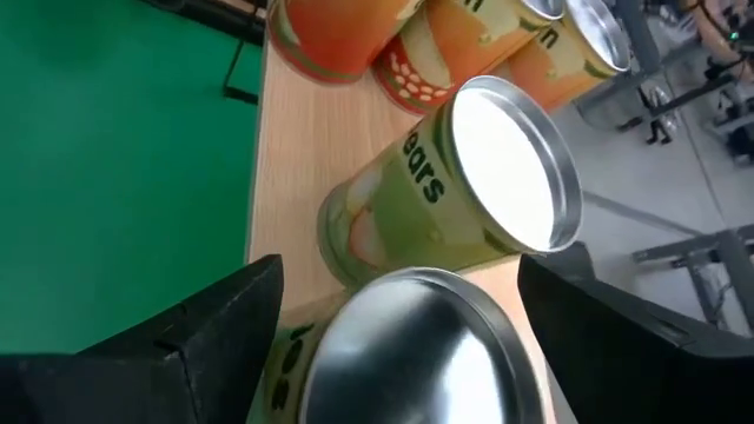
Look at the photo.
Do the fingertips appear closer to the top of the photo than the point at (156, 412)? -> Yes.
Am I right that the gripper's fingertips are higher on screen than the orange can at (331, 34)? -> No.
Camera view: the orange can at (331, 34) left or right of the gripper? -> Left.
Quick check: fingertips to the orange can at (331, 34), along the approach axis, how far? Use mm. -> Around 120 millimetres.
